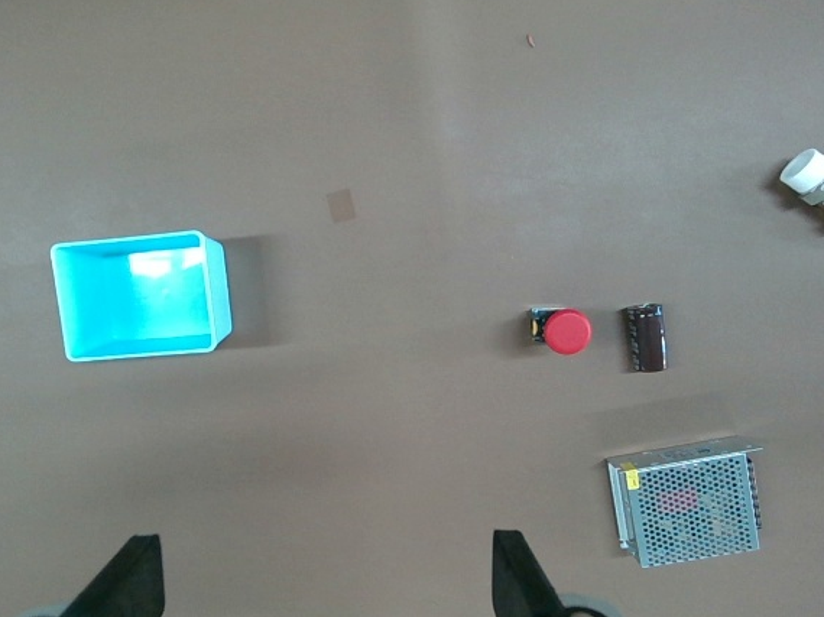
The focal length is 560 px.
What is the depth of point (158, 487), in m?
0.603
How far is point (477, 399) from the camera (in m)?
0.563
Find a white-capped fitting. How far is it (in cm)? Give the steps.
Pixel: (801, 169)
Endpoints: (801, 152), (801, 198)
Apparent span = 198 - 152 = 46 px
Physical span ≈ 4.0 cm
Depth = focal length * physical span / apparent span = 560 * 4.0 / 46 = 48.7 cm
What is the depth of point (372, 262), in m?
0.555
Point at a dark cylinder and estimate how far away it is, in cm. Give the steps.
Pixel: (644, 338)
Endpoints: (640, 304), (649, 372)
Apparent span = sqrt((649 - 640)^2 + (372 - 304)^2) = 69 px
Physical span ≈ 6.5 cm
Depth = focal length * physical span / apparent span = 560 * 6.5 / 69 = 52.8 cm
